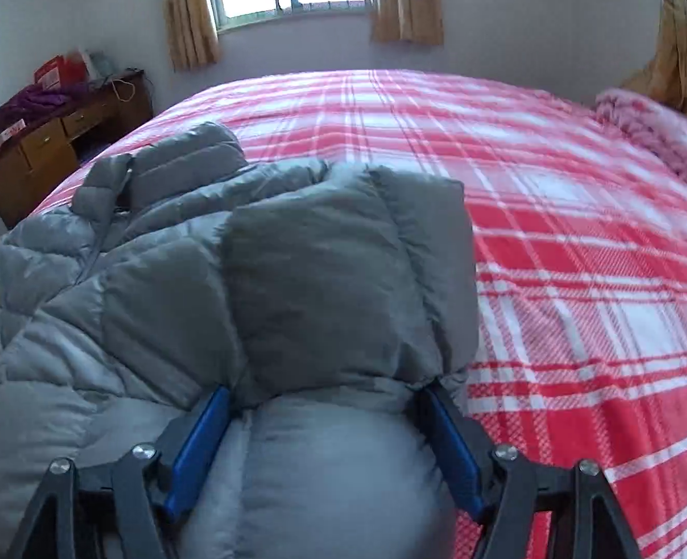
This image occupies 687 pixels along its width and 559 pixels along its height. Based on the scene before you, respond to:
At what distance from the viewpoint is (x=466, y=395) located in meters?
0.123

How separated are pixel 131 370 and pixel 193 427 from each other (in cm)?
6.0

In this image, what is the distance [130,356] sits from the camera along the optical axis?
11.8 cm

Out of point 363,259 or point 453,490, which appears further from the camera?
point 363,259

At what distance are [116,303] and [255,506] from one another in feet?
0.382

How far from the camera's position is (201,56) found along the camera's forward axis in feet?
4.790

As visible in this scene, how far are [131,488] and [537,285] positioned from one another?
0.719 feet

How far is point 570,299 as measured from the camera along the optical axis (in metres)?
0.164

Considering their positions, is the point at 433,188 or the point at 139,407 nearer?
the point at 139,407

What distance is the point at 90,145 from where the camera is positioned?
1321 millimetres

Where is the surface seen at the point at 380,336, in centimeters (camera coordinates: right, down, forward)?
(1.3, 2.0, 11.1)

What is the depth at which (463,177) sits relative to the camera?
0.953 feet

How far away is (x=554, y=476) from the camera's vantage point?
0.203 feet

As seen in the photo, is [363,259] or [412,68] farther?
[412,68]

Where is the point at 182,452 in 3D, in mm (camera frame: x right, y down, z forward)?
(-45, 48, 71)

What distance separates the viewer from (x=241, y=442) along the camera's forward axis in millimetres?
99

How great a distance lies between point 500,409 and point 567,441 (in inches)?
1.54

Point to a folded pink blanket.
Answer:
[663,144]
